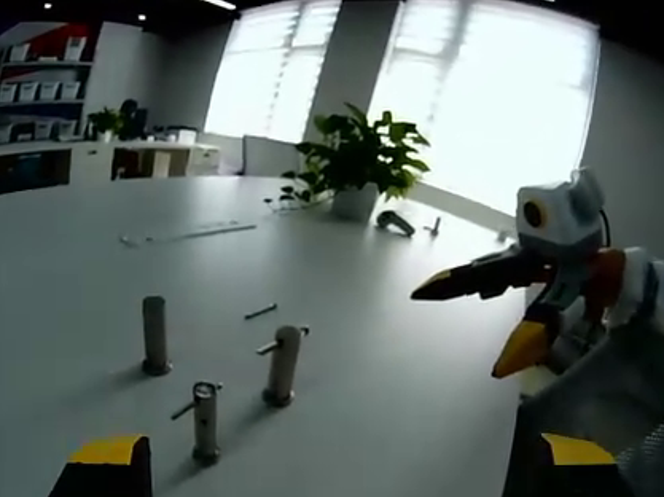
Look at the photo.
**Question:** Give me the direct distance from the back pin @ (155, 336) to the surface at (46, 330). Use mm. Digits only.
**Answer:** 142

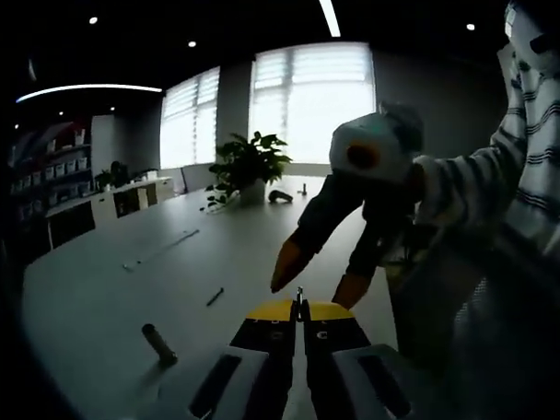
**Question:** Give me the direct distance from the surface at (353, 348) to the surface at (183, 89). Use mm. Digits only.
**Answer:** 4478

